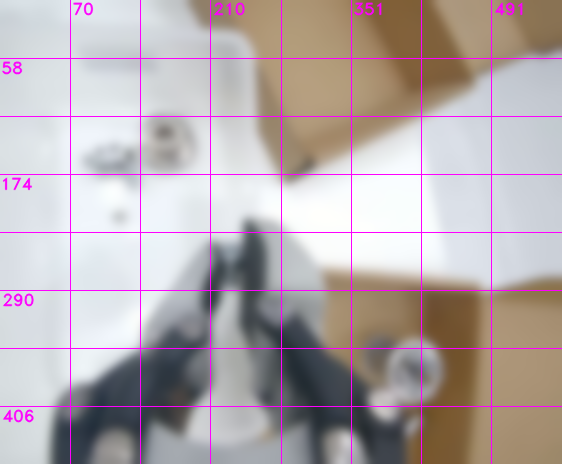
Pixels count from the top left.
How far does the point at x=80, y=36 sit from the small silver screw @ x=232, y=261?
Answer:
20.6cm
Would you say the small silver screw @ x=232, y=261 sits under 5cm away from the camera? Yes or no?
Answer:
no
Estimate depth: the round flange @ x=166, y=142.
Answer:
28.4cm
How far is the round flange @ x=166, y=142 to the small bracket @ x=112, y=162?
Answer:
5.3cm
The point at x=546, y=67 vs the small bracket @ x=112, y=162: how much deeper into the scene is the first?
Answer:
111.0cm
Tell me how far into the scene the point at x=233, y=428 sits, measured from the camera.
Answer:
22.1cm
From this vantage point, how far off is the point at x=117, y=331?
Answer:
26.9cm
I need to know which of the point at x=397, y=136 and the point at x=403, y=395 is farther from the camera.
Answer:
the point at x=397, y=136
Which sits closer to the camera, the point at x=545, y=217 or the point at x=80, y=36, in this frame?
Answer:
the point at x=80, y=36
